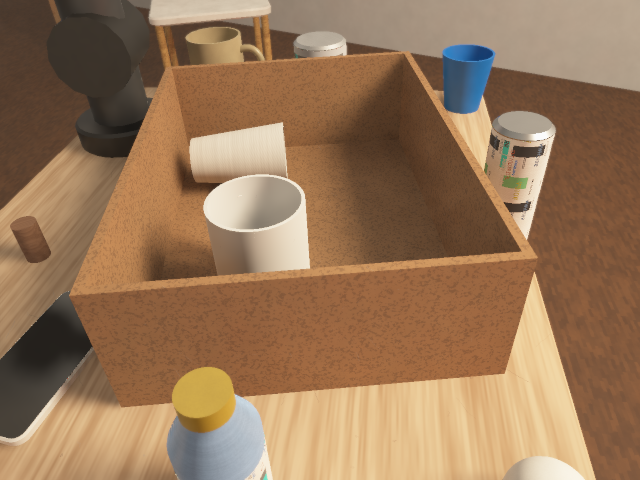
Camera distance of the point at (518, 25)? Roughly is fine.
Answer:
about 242 cm
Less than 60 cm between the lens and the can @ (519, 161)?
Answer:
yes
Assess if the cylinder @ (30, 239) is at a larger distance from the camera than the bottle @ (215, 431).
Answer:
yes
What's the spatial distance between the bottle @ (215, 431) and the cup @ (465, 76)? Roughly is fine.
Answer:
about 63 cm
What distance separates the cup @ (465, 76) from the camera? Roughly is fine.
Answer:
about 74 cm
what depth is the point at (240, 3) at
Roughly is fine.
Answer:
about 195 cm
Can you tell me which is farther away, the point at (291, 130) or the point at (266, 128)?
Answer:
the point at (291, 130)
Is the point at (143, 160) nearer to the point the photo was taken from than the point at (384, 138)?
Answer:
yes
